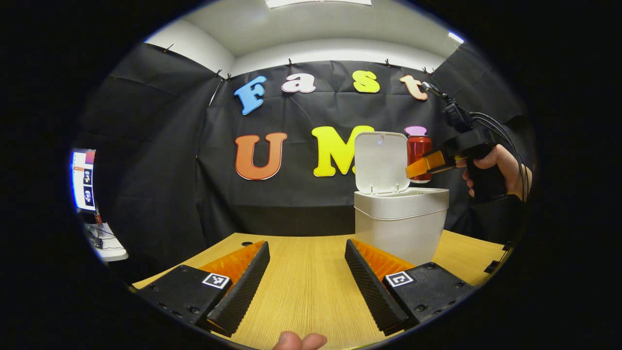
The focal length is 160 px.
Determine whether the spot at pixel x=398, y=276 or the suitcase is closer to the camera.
I'd need a view that shows the suitcase, and this one doesn't.

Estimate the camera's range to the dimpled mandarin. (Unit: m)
I can't tell, because I don't see any dimpled mandarin.

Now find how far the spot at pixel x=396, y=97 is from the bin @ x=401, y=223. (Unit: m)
around 0.980 meters

